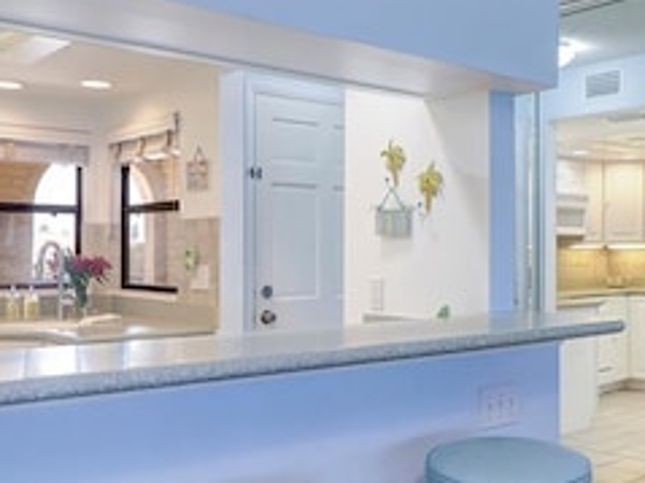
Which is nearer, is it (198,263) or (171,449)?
(171,449)

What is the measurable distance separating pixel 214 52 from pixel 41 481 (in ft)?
3.51

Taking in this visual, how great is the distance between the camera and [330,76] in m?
2.19

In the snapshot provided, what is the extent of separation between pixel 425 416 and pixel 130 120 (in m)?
3.54

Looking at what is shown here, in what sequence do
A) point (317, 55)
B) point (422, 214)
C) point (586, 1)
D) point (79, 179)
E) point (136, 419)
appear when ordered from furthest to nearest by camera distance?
point (79, 179)
point (586, 1)
point (422, 214)
point (317, 55)
point (136, 419)

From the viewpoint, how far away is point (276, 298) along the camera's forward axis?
11.7 feet

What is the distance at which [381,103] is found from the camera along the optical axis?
3.40 m

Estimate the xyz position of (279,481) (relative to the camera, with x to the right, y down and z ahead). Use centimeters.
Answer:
(-9, 54, 170)

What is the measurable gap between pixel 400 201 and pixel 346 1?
1472mm

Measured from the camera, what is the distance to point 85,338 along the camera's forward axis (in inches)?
159

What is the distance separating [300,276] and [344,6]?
6.57 feet

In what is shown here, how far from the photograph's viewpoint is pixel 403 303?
10.4 feet

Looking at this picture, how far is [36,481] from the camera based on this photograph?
1404 mm

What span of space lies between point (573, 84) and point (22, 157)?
3426 mm

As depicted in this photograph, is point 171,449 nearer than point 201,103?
Yes

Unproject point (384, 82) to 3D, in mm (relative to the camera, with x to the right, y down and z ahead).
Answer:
(196, -481, 2293)

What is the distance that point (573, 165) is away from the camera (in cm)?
642

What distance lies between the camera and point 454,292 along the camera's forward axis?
2552 mm

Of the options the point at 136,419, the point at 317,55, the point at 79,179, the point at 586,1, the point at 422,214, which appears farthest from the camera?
the point at 79,179

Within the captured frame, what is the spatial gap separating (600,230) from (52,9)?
19.4 feet

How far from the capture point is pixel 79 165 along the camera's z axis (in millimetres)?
5158

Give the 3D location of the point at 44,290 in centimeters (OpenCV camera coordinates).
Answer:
(-173, 31, 491)

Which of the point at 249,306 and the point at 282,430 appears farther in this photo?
the point at 249,306
